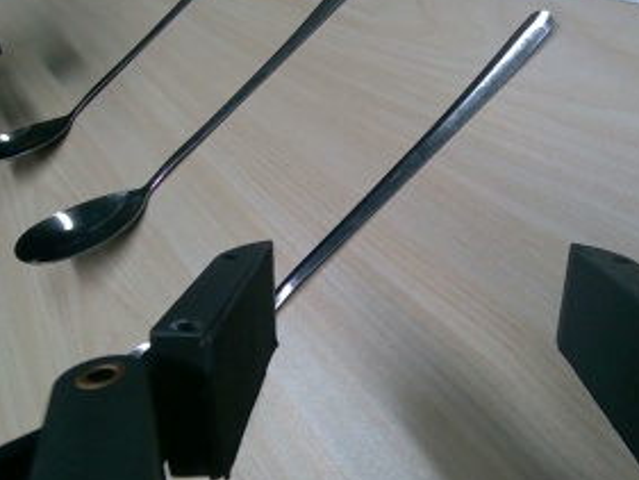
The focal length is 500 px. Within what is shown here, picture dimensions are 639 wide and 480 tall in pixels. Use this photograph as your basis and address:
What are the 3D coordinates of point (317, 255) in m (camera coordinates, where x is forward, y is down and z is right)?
(0.158, 0.005, 0.000)

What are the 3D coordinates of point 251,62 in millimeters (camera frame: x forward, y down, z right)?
(227, -80, -30)

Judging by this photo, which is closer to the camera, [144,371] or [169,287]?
[144,371]

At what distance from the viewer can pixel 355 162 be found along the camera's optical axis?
0.554 feet

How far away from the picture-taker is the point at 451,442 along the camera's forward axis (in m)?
0.11

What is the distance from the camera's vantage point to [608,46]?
14.1 cm

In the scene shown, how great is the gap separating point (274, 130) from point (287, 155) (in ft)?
0.06

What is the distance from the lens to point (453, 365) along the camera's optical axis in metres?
0.12

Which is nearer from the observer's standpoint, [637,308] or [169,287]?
[637,308]

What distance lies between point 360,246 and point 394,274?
1.6cm

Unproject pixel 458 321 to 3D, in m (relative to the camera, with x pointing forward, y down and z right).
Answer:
(0.127, 0.021, 0.037)

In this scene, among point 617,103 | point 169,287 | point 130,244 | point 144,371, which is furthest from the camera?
point 130,244

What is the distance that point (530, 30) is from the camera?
0.15 meters

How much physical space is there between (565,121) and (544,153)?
0.039 feet

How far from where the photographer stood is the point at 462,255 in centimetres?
13.4

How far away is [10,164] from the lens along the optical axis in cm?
29.3

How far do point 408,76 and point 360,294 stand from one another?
8.3 cm

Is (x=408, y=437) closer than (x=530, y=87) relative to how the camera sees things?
Yes

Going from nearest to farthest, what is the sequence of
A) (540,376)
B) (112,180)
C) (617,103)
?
(540,376)
(617,103)
(112,180)

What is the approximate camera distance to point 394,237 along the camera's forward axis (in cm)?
14.8

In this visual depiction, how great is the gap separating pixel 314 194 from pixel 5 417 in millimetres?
143

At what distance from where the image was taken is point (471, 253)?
134 millimetres
